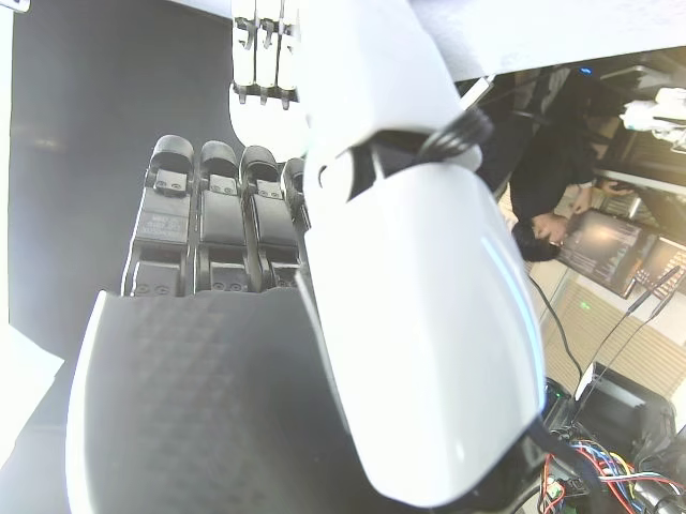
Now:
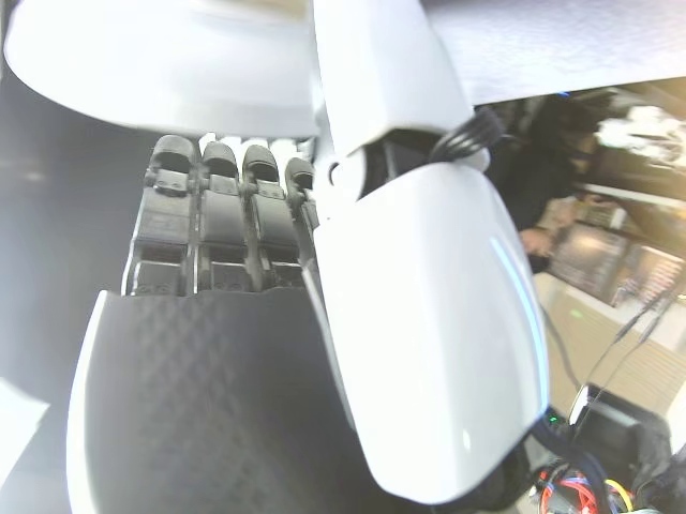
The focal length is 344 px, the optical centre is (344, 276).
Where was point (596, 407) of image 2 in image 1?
[601, 386]
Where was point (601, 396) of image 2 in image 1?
[607, 374]
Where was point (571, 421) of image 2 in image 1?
[576, 397]
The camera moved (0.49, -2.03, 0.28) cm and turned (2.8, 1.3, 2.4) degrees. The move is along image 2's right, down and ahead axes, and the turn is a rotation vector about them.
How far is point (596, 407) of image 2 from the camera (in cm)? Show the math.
Same point in image 1: (601, 386)
Lens distortion: too large to triangulate
Depth by eye ≈ 42.8 cm
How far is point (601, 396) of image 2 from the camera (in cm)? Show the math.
Same point in image 1: (607, 374)
Lens distortion: too large to triangulate
Depth by eye ≈ 43.3 cm
